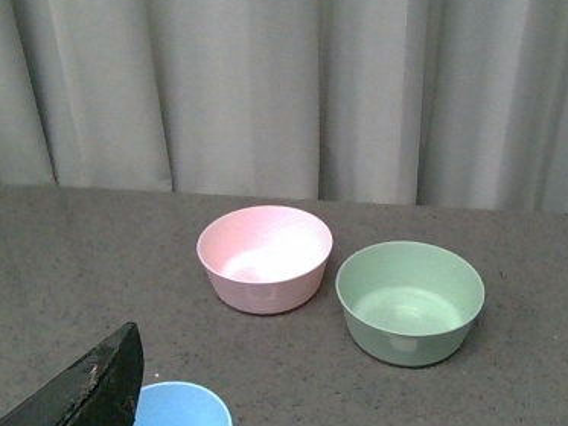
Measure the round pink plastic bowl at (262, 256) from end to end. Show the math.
True span ≈ 11.1 cm
Endpoints: (201, 260), (326, 260)
Span in the image = 326 − 201 = 125 px
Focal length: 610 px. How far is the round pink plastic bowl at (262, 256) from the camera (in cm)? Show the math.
Depth = focal length × true span ÷ span in the image = 610 × 11.1 ÷ 125 = 54.2 cm
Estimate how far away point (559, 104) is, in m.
0.67
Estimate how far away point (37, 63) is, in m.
0.65
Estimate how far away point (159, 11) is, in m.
0.62
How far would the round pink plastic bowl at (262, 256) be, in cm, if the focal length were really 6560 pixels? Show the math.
Depth = focal length × true span ÷ span in the image = 6560 × 11.1 ÷ 125 = 582.5 cm
